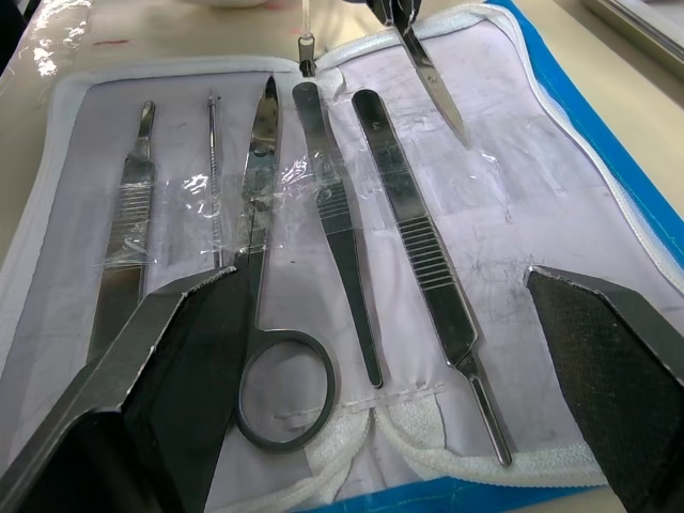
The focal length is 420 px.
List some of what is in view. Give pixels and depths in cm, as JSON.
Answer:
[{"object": "blue surgical instrument pack", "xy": [600, 138], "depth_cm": 12.5}]

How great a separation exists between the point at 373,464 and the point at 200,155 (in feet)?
0.324

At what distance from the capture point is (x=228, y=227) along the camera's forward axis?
11.2 centimetres

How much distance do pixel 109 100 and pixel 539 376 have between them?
159mm

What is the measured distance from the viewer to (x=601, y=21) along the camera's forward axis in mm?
172

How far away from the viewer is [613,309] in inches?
2.50

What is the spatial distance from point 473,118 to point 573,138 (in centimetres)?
3.0

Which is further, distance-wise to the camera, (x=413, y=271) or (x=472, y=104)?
(x=472, y=104)

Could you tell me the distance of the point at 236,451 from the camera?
0.083 metres

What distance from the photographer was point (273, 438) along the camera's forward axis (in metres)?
0.085

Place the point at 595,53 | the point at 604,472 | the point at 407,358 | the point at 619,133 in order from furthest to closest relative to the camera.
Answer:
the point at 595,53
the point at 619,133
the point at 407,358
the point at 604,472

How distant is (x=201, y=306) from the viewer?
79mm

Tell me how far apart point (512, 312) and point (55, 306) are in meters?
0.107

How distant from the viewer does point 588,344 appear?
0.235 feet

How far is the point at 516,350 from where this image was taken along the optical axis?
93mm

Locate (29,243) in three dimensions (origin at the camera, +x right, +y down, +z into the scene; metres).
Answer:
(-0.083, -0.003, 0.111)

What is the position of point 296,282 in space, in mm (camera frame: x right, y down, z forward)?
(-11, 7, 105)

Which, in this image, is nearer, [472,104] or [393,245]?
[393,245]
